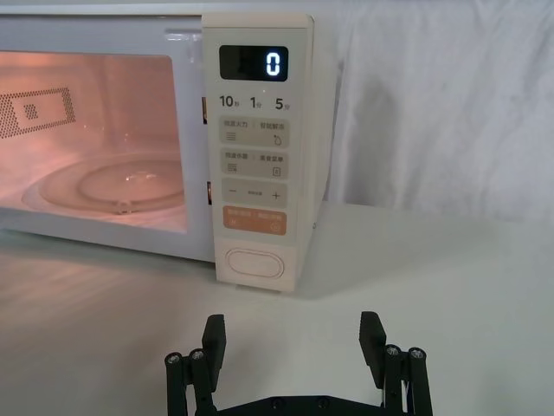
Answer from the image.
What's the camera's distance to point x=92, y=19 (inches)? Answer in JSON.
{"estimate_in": 10.4}

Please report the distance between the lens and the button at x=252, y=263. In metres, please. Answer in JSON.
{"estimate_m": 0.326}

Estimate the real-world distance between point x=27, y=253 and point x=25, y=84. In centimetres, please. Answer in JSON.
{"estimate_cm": 24.5}

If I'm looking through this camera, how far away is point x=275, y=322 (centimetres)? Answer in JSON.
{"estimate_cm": 31.5}

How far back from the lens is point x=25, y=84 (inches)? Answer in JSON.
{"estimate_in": 18.6}

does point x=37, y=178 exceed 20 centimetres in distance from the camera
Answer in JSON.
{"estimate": true}

